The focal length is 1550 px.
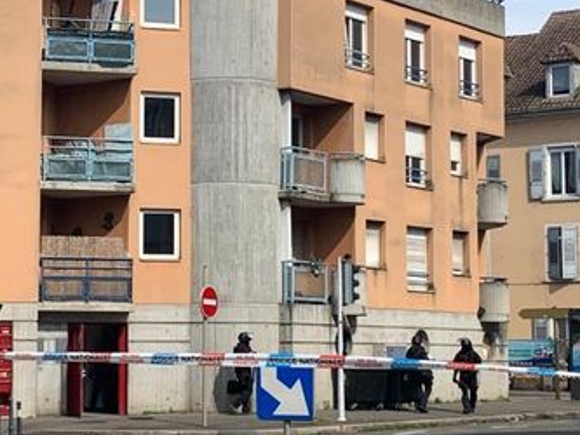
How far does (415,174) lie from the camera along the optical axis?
41.7 m

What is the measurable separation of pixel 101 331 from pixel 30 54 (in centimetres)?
642

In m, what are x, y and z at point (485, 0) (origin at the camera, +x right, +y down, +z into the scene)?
(5.54, -6.17, 44.44)

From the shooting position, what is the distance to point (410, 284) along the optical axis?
41.0 meters

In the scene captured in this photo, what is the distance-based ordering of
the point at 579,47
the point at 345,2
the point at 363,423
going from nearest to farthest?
the point at 363,423, the point at 345,2, the point at 579,47

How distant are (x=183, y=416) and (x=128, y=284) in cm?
329

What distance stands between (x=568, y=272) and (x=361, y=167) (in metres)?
23.7

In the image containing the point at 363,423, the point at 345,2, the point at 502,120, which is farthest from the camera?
the point at 502,120

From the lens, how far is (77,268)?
34.1m

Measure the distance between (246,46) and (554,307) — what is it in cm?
2807

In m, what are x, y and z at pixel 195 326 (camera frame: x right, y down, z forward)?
(-2.13, 2.47, 35.11)

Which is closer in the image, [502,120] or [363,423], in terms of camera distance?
[363,423]

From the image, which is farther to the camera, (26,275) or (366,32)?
(366,32)

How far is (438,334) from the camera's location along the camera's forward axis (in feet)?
138

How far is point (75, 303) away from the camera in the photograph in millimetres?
33801

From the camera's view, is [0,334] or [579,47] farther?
[579,47]

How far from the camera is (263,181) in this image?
117 ft

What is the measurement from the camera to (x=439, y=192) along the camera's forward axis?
139 ft

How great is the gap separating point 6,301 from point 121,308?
103 inches

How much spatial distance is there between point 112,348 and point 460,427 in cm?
838

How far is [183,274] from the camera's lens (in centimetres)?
3524

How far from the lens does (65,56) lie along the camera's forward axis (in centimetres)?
3437

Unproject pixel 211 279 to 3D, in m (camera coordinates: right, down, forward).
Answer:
(-1.78, 1.40, 35.09)
